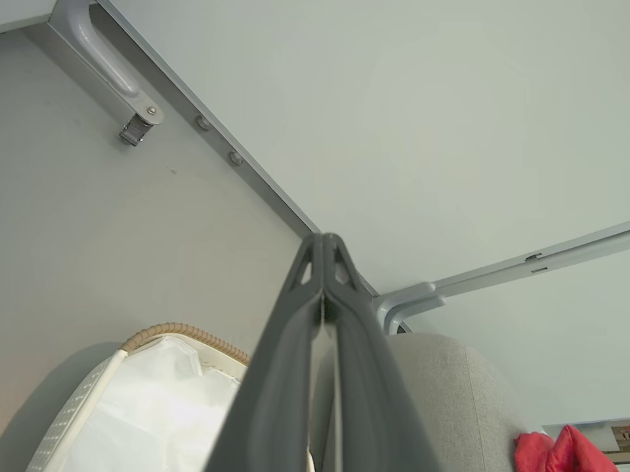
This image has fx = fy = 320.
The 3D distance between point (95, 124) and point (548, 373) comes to 1.422 m.
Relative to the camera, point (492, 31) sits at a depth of 0.462 m.
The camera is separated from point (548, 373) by 1.059 m.
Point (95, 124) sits 0.528 m from the camera.
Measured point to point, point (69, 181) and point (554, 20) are 0.747 m apart.
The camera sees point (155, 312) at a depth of 0.504 m.
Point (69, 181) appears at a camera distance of 0.469 m.
